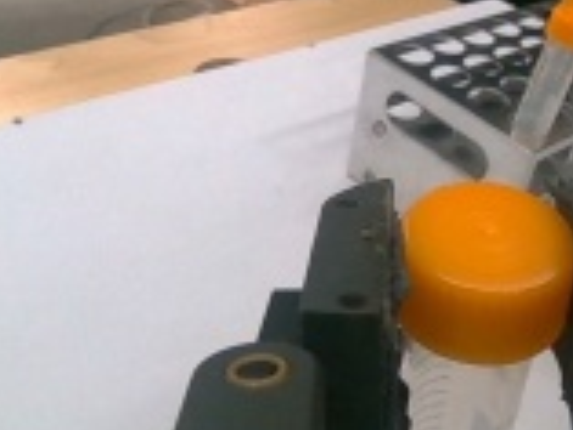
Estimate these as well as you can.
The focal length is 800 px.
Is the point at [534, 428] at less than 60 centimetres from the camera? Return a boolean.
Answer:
True
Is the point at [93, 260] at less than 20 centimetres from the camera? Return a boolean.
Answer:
False
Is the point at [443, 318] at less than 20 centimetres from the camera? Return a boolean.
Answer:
True
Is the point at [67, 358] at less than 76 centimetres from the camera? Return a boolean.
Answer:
True
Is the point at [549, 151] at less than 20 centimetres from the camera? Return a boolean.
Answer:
False
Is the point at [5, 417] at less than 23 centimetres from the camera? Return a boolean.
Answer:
False
